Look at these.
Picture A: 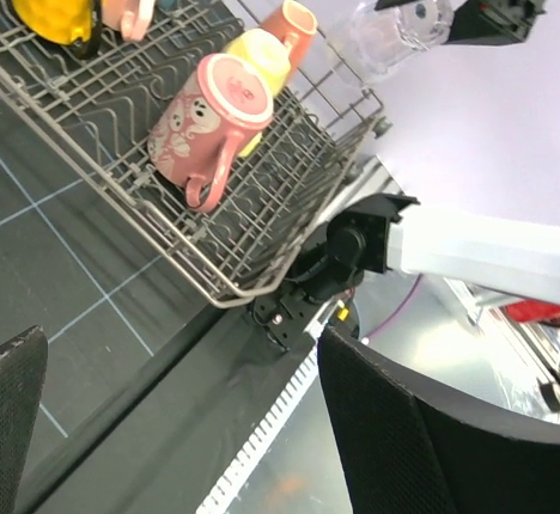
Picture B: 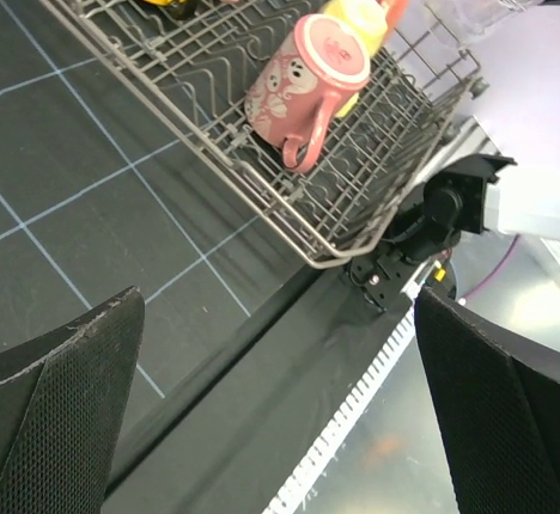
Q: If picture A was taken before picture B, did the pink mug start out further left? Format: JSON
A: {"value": "yes"}
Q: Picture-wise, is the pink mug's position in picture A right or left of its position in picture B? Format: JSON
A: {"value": "left"}
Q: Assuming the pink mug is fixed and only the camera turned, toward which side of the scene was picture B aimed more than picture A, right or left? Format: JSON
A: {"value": "left"}
